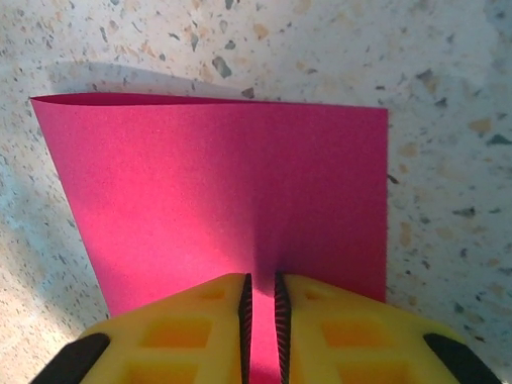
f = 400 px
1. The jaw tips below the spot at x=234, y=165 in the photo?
Yes
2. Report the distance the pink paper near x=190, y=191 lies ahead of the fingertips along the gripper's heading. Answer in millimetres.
Approx. 11mm
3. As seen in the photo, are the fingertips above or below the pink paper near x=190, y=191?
Below
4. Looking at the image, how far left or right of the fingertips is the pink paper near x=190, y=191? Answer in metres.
Left 0.017m
